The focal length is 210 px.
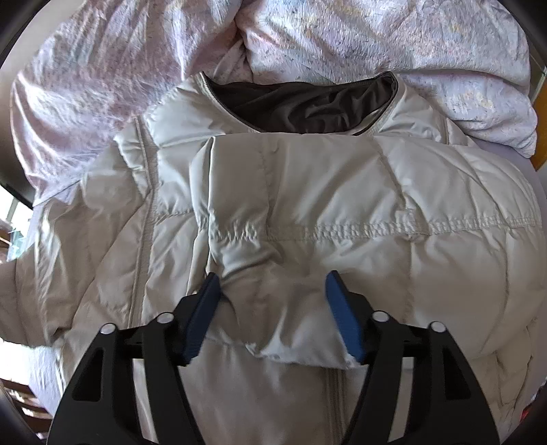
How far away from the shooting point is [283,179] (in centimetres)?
13.1

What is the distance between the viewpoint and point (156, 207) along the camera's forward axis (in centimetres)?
16.8

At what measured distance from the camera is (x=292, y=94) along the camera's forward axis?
7.15 inches

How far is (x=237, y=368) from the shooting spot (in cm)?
9.7

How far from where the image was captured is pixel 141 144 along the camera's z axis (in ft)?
0.597

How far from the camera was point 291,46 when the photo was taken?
0.154 m

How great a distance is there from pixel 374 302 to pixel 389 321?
38 mm

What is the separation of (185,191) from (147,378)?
5.70 inches

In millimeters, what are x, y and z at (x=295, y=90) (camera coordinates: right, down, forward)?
(24, -131, 181)

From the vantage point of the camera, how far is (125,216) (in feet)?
0.548

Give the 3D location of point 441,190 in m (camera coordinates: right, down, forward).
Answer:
(0.123, -0.023, 0.114)

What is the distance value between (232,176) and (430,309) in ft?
0.480

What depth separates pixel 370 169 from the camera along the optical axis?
130 mm

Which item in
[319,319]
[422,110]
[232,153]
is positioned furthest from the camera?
[422,110]

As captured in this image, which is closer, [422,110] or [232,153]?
[232,153]

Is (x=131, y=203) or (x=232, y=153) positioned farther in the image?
(x=131, y=203)

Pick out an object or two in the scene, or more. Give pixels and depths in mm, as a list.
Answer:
- jacket (427,191): 117 mm

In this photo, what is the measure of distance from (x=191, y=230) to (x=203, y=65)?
0.173m
